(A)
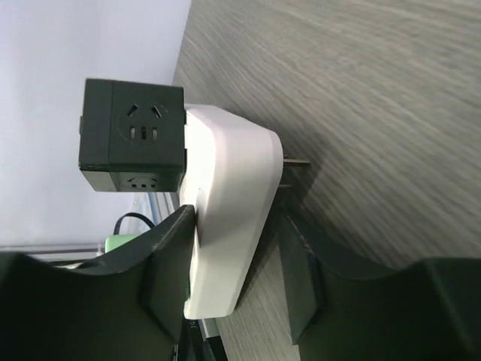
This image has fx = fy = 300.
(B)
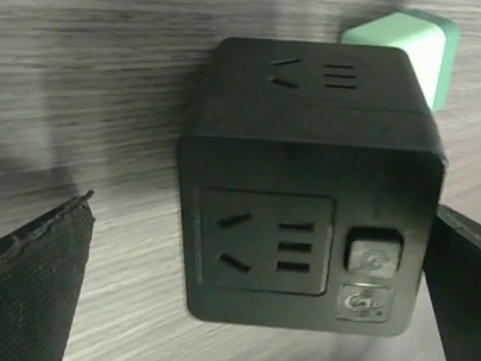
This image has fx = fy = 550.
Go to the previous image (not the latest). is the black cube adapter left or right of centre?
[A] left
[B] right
A
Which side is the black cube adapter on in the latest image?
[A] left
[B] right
B
